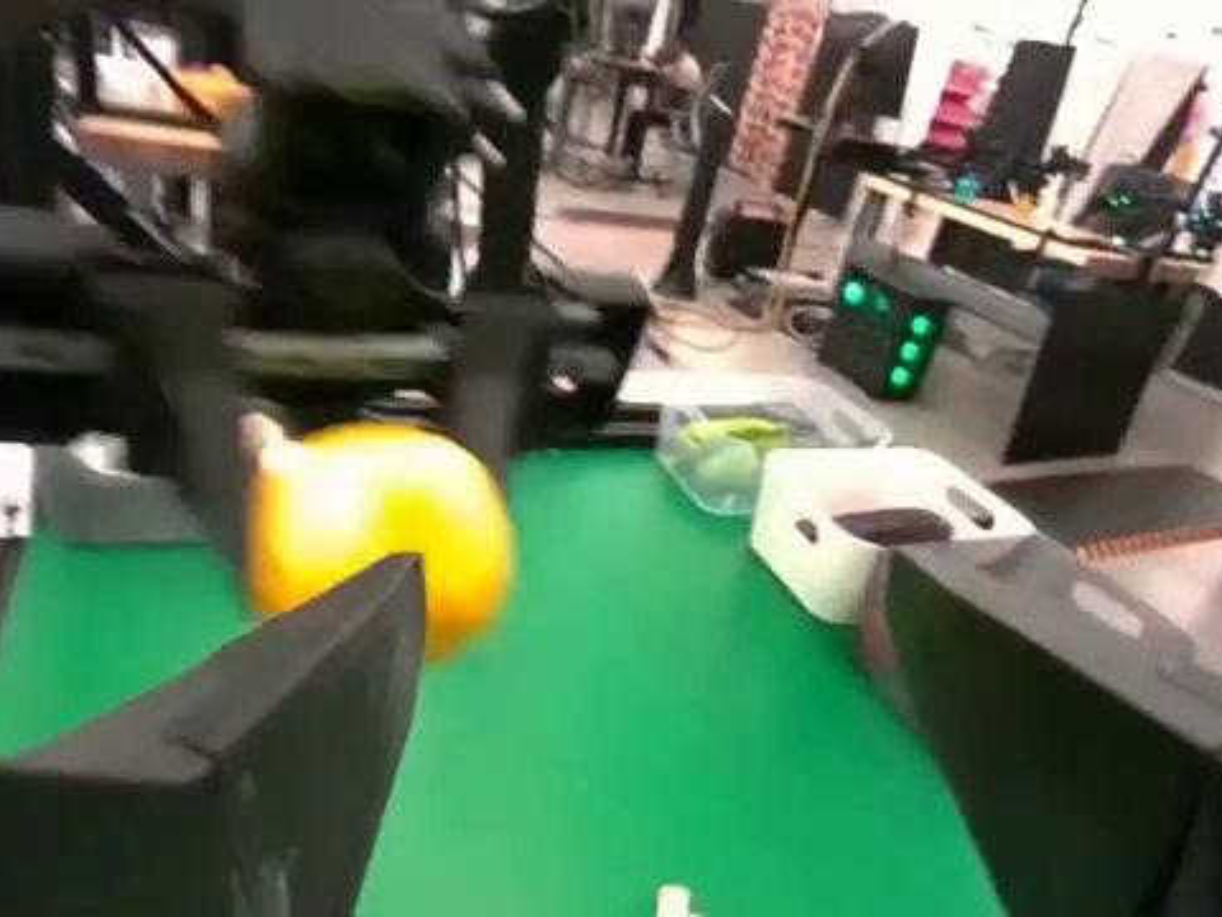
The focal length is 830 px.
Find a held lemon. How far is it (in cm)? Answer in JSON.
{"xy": [385, 520], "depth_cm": 14.7}
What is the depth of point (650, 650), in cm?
60.5
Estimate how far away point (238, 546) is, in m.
0.159
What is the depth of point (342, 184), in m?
0.212
